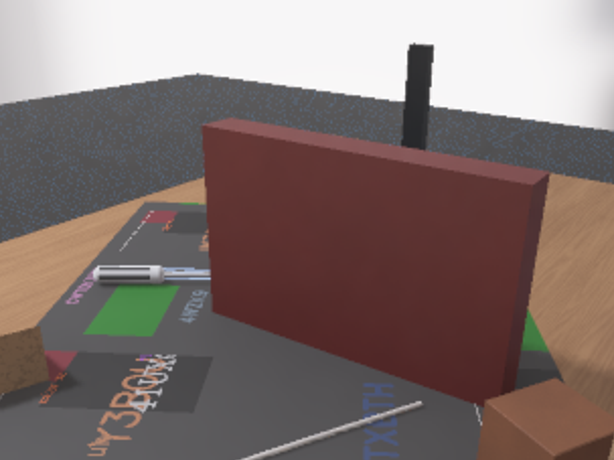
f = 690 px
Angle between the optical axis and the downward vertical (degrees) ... 69°
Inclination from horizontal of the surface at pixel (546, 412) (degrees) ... 0°
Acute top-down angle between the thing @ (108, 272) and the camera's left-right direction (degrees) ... 1°
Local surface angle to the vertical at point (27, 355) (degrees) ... 0°
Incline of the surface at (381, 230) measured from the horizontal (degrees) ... 90°
